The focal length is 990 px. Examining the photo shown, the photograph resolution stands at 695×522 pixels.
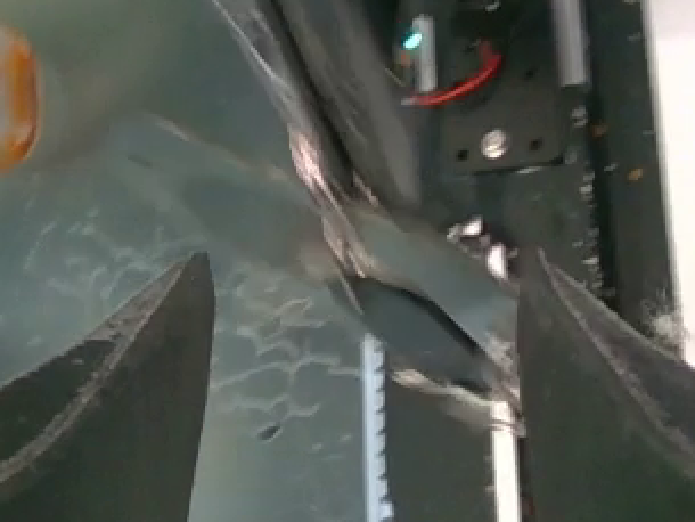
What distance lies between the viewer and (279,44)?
160 millimetres

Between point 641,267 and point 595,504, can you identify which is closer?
point 595,504

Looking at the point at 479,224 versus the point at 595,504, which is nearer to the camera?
the point at 595,504

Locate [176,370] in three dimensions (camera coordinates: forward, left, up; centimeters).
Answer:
(13.3, 2.3, -1.4)

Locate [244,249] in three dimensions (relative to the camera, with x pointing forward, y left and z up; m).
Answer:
(0.575, 0.059, 0.008)

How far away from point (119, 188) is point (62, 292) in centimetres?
7.5

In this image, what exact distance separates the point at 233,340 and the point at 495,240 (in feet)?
0.530

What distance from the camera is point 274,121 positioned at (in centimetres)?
58.0

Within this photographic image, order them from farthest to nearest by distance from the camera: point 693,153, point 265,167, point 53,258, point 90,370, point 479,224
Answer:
point 53,258
point 265,167
point 479,224
point 693,153
point 90,370

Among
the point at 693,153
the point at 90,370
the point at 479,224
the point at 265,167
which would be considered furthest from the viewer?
the point at 265,167

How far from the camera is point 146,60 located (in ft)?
2.064

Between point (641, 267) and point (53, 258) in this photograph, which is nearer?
point (641, 267)

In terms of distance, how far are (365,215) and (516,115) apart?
1.195 ft

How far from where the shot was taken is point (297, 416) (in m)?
0.543

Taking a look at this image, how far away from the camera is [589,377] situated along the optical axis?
110mm

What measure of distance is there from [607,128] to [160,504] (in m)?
0.424

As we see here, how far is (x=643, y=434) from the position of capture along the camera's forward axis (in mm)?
89

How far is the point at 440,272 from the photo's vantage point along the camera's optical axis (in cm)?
17.2

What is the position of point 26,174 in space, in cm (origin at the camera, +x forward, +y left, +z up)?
(65.6, 21.3, 5.8)

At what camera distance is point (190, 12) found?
0.620 metres

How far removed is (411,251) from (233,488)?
408mm

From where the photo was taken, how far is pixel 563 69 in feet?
1.691

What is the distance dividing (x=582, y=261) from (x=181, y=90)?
0.275 metres
